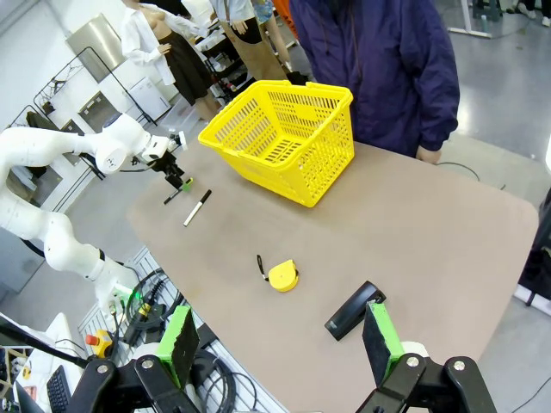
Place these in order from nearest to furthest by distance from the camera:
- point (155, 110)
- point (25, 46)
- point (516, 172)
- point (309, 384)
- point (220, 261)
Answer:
1. point (309, 384)
2. point (220, 261)
3. point (516, 172)
4. point (25, 46)
5. point (155, 110)

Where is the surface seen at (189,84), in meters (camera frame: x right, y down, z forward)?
(-0.665, -1.081, 2.372)

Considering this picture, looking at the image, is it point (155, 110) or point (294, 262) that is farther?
point (155, 110)

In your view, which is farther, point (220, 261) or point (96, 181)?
point (96, 181)

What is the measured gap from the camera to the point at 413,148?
2.498 ft

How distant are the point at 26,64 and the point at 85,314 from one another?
3.03 metres

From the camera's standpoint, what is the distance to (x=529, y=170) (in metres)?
1.31

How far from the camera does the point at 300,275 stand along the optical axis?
2.255ft

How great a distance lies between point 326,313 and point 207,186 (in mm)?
694

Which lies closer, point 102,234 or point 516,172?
point 516,172

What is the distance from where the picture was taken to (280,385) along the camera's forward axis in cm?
56.3

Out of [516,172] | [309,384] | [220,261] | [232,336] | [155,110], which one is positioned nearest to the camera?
[309,384]

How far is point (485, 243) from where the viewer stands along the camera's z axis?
48.9 cm

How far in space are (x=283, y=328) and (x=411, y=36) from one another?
66.5 centimetres

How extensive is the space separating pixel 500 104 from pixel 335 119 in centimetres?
184.4

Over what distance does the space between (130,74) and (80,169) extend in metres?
1.42

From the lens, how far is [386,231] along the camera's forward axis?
63.0 cm

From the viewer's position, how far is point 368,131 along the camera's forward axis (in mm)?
771

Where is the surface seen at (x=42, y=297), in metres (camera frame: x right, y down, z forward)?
(-2.646, 0.939, 2.880)

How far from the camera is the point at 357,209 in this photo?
70.3 cm

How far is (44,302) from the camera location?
279.0cm

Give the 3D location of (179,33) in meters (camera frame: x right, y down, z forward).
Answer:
(-0.720, -1.437, 2.118)

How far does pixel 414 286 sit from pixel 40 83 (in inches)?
166.54
